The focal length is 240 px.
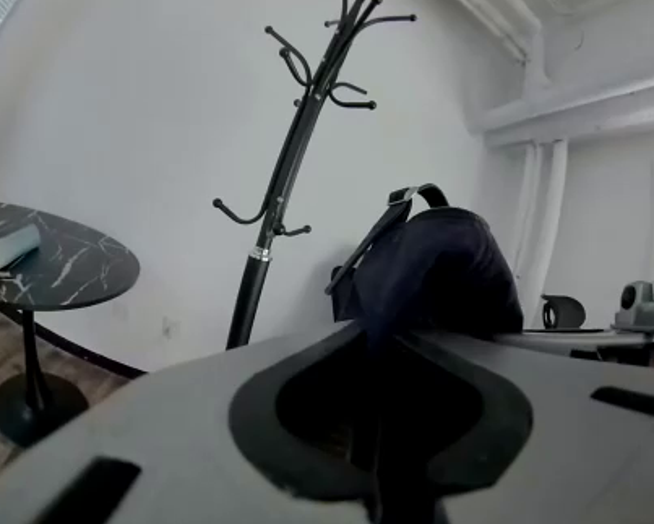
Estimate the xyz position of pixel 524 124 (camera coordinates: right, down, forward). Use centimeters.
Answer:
(125.3, -82.6, 106.8)

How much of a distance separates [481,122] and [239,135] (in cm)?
153.5

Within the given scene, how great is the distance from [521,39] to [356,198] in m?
1.775

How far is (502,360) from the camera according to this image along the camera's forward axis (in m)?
0.063

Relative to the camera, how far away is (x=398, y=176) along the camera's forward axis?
1.257 m

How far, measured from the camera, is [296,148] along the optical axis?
485 mm

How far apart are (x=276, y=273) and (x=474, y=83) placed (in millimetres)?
1859

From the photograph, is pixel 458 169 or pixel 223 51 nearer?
pixel 223 51

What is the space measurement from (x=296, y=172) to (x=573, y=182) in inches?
64.39

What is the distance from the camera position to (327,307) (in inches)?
51.70

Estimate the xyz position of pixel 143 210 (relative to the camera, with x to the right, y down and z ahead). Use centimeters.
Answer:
(-82.4, -18.7, 98.2)

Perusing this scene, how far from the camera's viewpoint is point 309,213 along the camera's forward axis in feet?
3.862

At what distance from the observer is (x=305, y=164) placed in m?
1.116

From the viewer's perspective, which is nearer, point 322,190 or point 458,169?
point 322,190

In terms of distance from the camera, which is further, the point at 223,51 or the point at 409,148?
the point at 409,148

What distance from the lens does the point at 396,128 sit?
1189 millimetres

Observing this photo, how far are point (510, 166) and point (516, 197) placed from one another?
0.873ft

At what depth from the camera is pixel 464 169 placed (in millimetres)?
1382

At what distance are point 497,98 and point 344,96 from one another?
1359 mm

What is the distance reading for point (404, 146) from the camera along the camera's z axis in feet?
4.020

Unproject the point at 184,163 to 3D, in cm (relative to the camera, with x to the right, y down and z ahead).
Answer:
(-65.1, -40.5, 98.0)
